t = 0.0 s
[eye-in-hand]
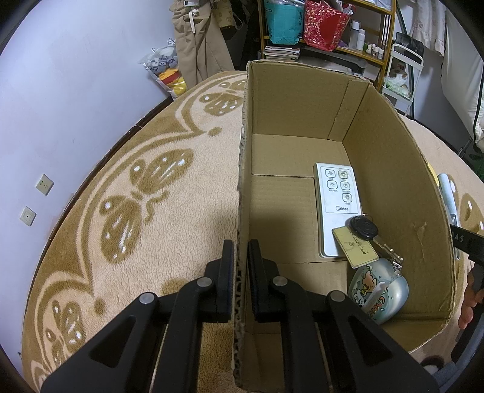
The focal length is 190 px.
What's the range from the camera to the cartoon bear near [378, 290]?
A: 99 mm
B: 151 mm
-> A
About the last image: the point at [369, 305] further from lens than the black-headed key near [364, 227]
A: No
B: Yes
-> A
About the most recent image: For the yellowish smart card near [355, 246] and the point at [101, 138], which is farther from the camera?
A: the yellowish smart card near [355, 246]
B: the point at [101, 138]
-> B
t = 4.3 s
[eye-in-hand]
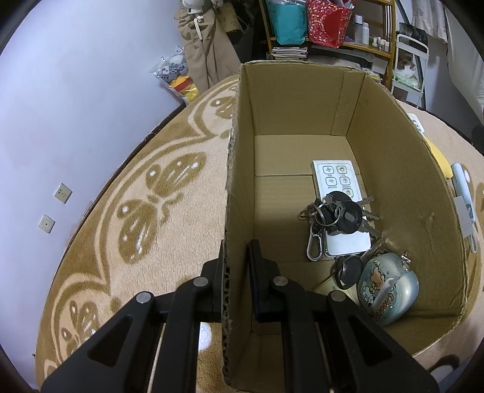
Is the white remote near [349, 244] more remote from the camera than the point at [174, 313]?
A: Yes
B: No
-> A
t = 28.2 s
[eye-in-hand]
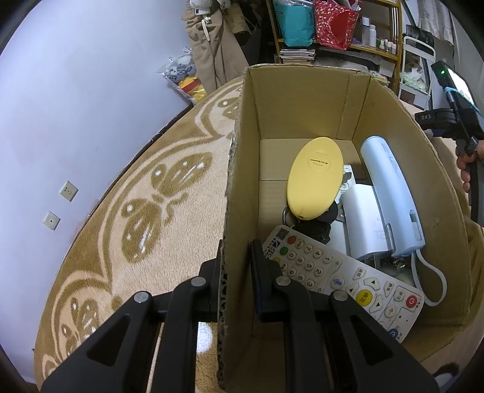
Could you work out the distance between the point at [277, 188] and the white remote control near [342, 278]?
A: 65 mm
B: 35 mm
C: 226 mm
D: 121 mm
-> D
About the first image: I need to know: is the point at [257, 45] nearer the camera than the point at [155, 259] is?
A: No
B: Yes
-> A
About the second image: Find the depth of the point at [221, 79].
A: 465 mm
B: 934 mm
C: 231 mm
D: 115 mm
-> B
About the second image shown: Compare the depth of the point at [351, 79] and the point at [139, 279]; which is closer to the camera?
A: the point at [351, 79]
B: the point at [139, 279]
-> A
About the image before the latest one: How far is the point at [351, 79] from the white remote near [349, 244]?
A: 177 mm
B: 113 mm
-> A
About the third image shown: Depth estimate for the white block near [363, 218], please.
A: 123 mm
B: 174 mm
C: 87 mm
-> A
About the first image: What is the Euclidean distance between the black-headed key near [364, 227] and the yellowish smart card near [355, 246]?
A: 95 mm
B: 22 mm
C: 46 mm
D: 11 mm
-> B
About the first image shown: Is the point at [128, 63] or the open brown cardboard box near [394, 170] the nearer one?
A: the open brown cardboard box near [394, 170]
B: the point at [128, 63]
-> A
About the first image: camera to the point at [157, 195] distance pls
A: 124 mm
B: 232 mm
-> B
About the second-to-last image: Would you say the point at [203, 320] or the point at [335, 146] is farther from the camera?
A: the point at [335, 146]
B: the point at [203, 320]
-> A
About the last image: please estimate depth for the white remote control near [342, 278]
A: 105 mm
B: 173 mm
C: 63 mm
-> A
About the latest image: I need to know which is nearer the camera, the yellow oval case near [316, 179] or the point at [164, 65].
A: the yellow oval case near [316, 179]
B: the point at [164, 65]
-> A
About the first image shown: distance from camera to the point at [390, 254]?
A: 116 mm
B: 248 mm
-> A
